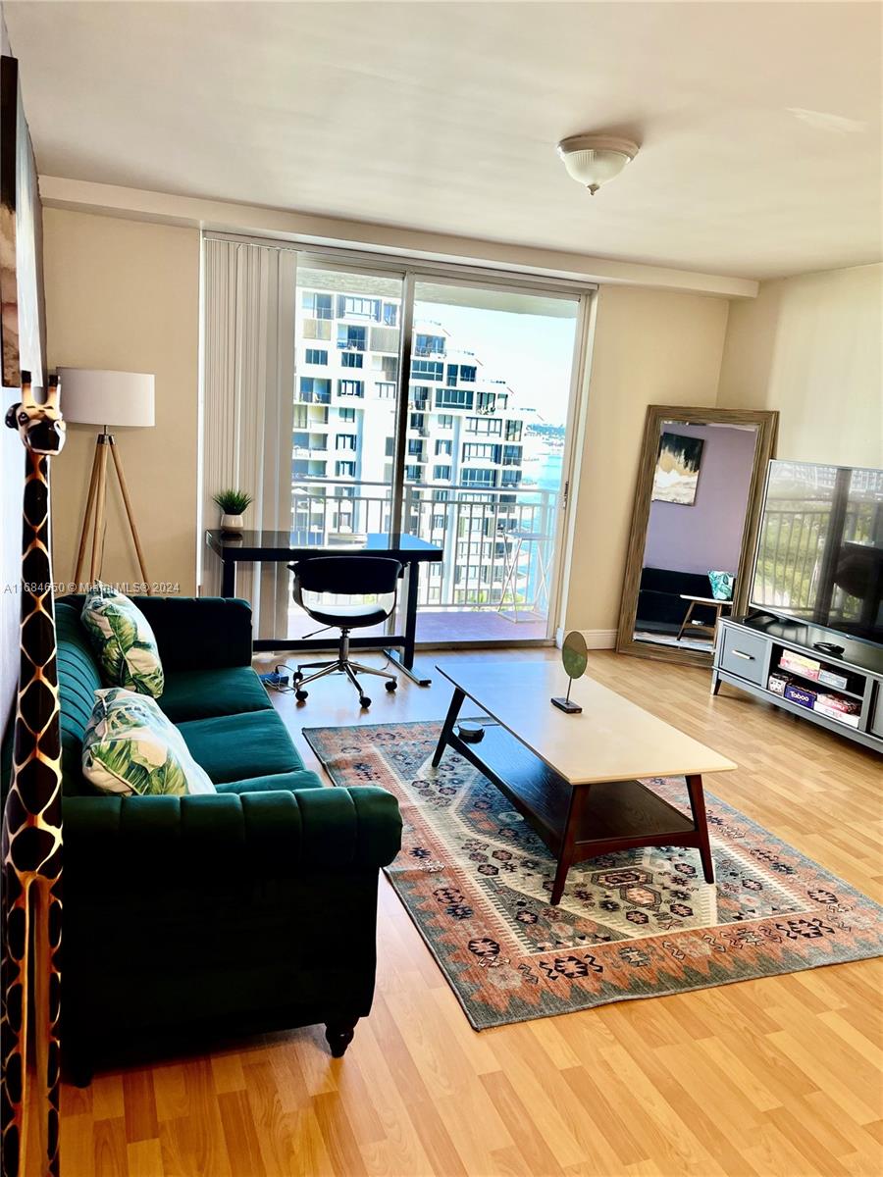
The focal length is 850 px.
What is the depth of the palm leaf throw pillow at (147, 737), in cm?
191.0
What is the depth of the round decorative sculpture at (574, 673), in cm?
328.1
